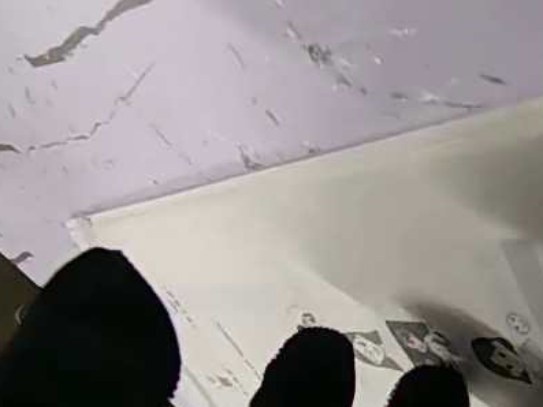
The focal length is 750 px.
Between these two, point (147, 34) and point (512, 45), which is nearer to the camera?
point (512, 45)

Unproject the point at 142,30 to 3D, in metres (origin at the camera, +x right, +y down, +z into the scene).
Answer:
(-0.028, -0.038, 0.184)

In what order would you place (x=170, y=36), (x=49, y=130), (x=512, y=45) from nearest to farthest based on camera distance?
1. (x=512, y=45)
2. (x=170, y=36)
3. (x=49, y=130)

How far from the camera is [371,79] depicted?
135 mm

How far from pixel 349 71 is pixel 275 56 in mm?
20

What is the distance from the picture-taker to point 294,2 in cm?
14.0

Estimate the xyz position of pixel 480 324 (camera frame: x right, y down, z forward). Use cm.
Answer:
(4.3, 2.5, 14.7)

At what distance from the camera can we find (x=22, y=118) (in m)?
0.27

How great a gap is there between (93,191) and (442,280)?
15.1 cm

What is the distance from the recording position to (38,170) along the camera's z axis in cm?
29.3

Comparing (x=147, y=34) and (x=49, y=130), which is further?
(x=49, y=130)

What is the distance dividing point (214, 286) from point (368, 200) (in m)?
0.09

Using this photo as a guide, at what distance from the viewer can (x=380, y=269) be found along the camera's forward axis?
0.16m

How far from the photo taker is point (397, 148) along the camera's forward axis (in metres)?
0.14

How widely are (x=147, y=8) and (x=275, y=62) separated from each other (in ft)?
0.13

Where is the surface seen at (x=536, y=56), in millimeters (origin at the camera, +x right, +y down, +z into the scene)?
(38, -21, 107)

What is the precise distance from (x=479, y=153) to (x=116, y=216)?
0.529 feet

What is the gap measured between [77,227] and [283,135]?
0.494 ft

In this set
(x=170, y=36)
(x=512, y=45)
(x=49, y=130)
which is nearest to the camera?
(x=512, y=45)

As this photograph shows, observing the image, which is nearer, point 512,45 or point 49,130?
point 512,45

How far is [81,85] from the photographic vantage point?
22.5 cm

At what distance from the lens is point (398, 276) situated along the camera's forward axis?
159 mm

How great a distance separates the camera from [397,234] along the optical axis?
15.2 centimetres
